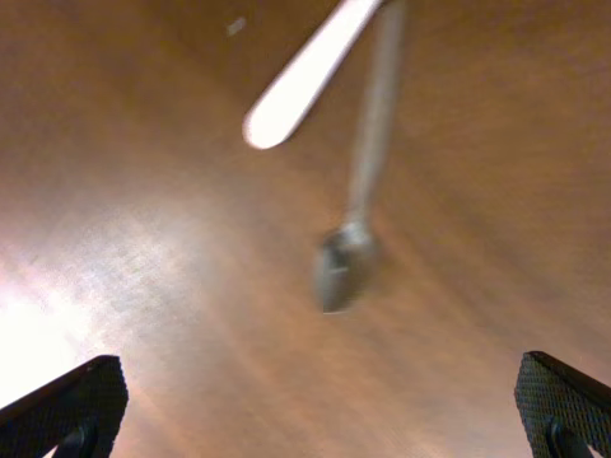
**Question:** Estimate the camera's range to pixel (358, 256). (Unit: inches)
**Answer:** 7.9 in or so.

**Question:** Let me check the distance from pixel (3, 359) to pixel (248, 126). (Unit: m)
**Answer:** Close to 0.260 m.

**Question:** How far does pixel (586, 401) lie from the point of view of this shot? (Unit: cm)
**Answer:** Its depth is about 6.9 cm.

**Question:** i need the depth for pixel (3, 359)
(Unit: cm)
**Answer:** 30.9 cm.

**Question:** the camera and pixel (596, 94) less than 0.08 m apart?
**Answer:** no

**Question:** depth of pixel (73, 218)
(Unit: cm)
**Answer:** About 27.0 cm from the camera.

